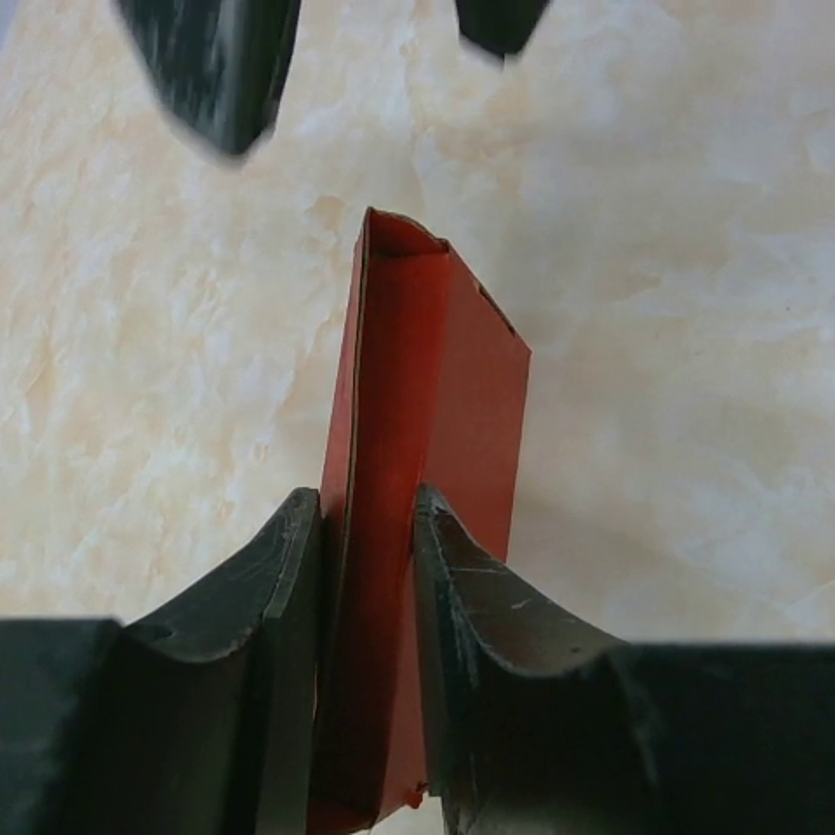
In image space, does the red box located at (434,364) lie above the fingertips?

Yes.

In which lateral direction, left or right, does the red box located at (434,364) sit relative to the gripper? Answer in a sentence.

With the gripper as reference, the red box located at (434,364) sits to the right.

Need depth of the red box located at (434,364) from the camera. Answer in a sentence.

In this image, the depth of the red box located at (434,364) is roughly 15.2 cm.

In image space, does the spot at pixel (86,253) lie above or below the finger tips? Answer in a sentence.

The spot at pixel (86,253) appears above the finger tips in the photo.

